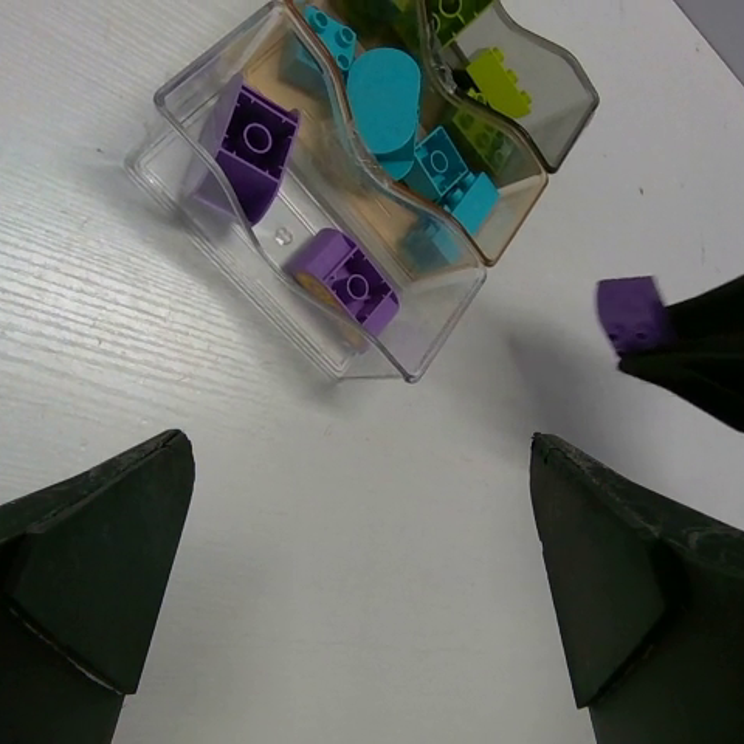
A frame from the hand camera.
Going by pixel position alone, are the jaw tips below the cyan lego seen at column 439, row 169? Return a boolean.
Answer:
true
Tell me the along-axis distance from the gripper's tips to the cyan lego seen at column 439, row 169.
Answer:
roughly 0.245m
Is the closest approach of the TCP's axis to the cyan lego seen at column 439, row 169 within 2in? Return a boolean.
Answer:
false
